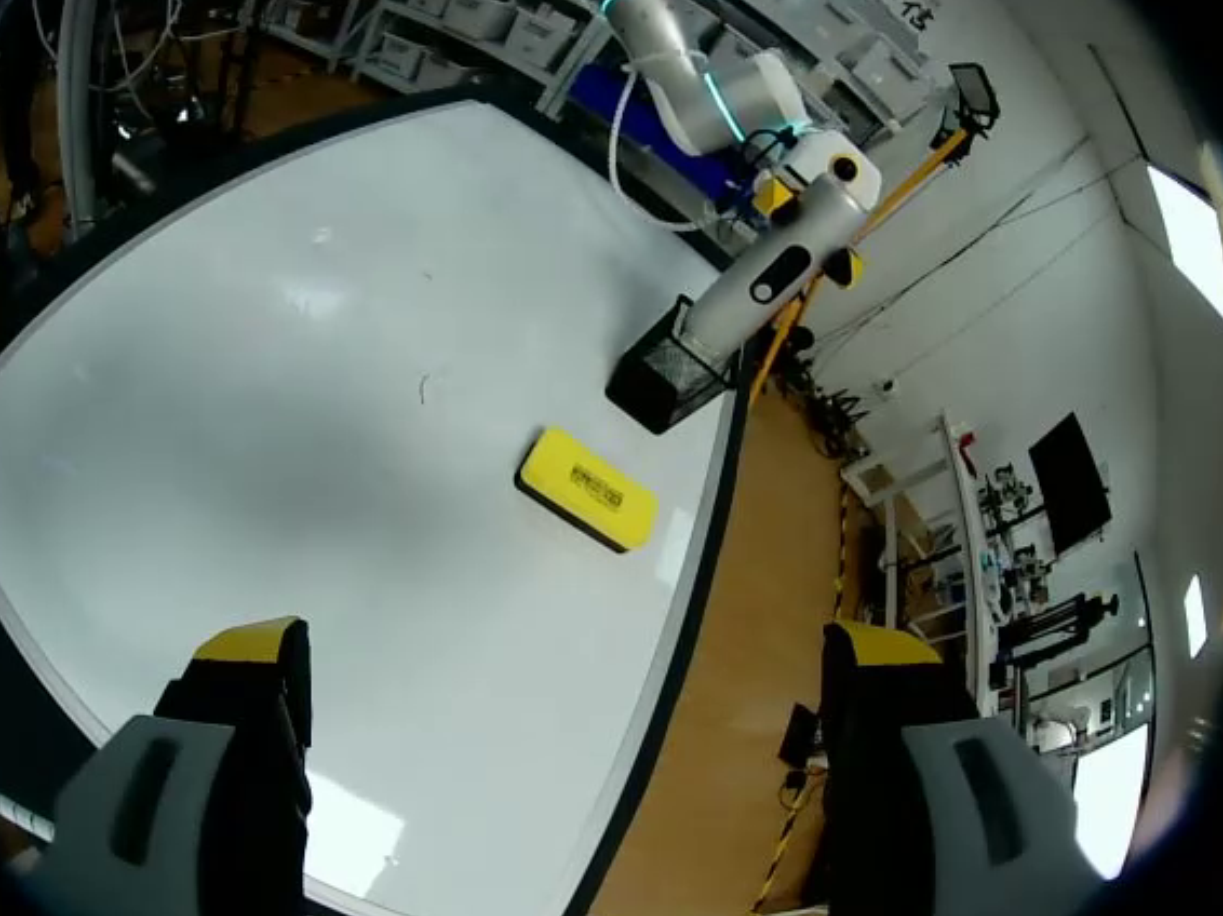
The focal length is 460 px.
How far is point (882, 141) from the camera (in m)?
1.348
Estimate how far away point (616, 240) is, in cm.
58.2
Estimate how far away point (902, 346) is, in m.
2.165
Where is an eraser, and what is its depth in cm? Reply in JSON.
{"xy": [599, 487], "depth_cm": 34.0}
